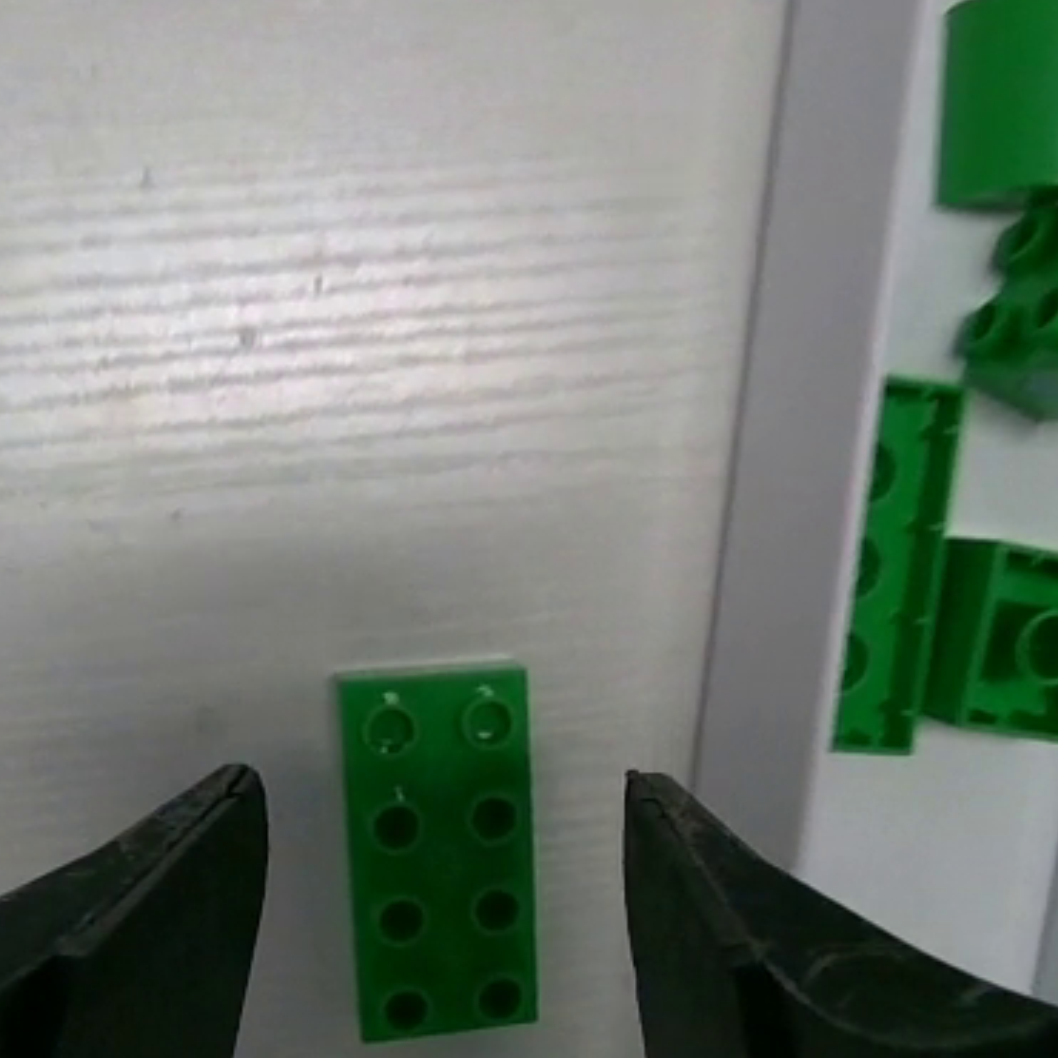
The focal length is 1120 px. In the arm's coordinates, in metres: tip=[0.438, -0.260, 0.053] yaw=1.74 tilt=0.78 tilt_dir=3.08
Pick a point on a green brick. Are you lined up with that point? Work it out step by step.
Green brick: at (437, 851)
Going straight down, the gripper lands at: (405, 747)
Offset right in the picture ≈ 0.005 m
Offset up in the picture ≈ -0.017 m
Picture right, in the arm's axes = (cos(yaw), sin(yaw)) = (cos(1.74), sin(1.74)) = (-0.168, 0.986)
Picture up, in the arm's axes = (-sin(yaw), cos(yaw)) = (-0.986, -0.168)
Move = offset right × picture right + offset up × picture up = 0.005 × (-0.168, 0.986) + (-0.017) × (-0.986, -0.168) = (0.016, 0.008) m
Target = tip + move = (0.438, -0.260) + (0.016, 0.008) = (0.454, -0.252) m
Length of the move = √(0.016² + 0.008²) = 0.018 m
Lined up (within 0.02 m)? 0.018 < 0.02, so yes
